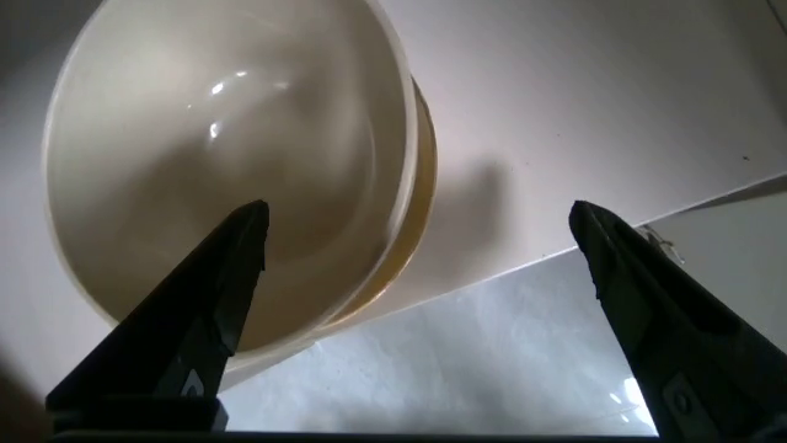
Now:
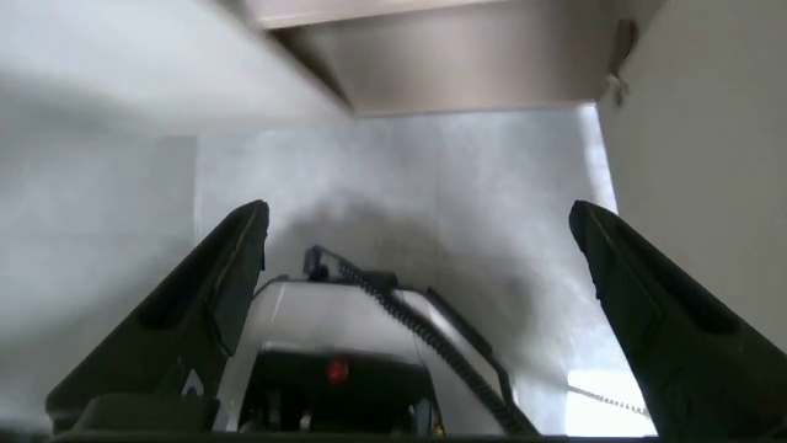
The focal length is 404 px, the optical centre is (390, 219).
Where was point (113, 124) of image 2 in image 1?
out of view
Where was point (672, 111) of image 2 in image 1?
out of view
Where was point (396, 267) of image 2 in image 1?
out of view
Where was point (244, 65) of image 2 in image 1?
out of view
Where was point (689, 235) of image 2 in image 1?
out of view
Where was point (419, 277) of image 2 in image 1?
out of view
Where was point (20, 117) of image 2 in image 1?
out of view
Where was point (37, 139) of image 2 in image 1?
out of view
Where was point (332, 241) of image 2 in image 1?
out of view
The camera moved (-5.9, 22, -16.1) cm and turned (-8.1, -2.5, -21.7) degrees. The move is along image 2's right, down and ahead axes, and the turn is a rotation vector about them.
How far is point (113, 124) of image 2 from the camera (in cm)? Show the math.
Match in image 1: out of view, so can't triangulate
Depth by eye ≈ 70.4 cm
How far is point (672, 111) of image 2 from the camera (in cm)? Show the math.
Match in image 1: out of view, so can't triangulate
Depth by eye ≈ 34.9 cm
